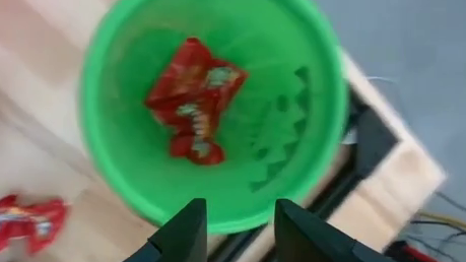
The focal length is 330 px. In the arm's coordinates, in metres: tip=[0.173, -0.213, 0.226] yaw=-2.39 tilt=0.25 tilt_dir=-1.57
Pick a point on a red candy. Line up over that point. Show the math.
Red candy: pixel (202, 80)
Where the gripper would land: (191, 143)
Error right in the image ≈ 0.012 m
Error up in the image ≈ 0.057 m
Image right, in the arm's axes = (cos(yaw), sin(yaw)) = (cos(-2.39), sin(-2.39)) = (-0.731, -0.683)
Image up, in the arm's axes = (-sin(yaw), cos(yaw)) = (0.683, -0.731)
Move = error right × image right + error up × image up = 0.012 × (-0.731, -0.683) + 0.057 × (0.683, -0.731) = (0.030, -0.050) m
Goal = tip + move = (0.173, -0.213) + (0.030, -0.050) = (0.203, -0.263) m
Length of the move = √(0.030² + (-0.050)²) = 0.058 m
Lined up before moving (within 0.02 m)? 0.058 ≥ 0.02, so no
